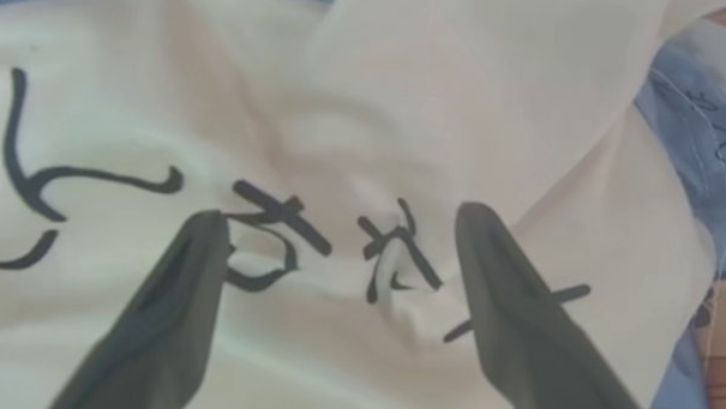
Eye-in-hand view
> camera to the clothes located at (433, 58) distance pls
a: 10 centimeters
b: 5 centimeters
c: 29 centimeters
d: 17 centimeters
a
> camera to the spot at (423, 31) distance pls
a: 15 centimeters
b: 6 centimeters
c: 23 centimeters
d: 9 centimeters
d
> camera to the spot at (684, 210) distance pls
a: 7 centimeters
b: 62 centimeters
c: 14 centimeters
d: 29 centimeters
c
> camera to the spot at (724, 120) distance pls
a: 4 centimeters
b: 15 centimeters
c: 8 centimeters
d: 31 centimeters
b
